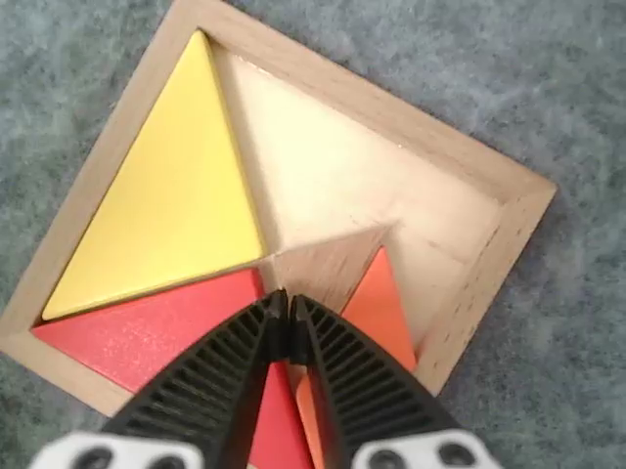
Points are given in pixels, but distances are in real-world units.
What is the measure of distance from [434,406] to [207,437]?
4.2 centimetres

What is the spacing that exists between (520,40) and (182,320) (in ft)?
0.431

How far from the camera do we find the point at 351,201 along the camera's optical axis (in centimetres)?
13.5

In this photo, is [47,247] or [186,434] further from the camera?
[47,247]

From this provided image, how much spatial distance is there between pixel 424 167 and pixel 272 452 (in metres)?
0.093

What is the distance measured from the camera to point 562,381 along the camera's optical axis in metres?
0.132

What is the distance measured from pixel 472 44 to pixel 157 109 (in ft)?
0.321

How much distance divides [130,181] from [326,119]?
6.3cm

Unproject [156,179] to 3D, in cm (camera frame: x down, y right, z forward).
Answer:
(-1.5, -4.6, 13.5)

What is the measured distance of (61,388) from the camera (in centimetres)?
13.6

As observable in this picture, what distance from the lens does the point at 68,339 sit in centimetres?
13.6

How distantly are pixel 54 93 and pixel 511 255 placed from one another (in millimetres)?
151

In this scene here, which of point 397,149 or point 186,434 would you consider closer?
point 186,434

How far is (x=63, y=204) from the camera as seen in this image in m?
0.140

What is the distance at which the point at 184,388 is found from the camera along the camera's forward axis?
88mm

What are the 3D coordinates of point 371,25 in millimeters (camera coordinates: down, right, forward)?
(-63, 19, 138)

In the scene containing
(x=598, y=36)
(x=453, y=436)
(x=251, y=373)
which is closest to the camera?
(x=453, y=436)

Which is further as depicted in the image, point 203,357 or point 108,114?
point 108,114

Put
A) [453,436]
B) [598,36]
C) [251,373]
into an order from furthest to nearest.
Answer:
1. [598,36]
2. [251,373]
3. [453,436]

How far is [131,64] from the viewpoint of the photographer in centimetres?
14.4

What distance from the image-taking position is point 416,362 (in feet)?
0.414

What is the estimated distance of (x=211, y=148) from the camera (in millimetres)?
133

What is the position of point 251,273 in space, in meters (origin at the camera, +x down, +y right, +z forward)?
(0.013, -0.017, 0.131)
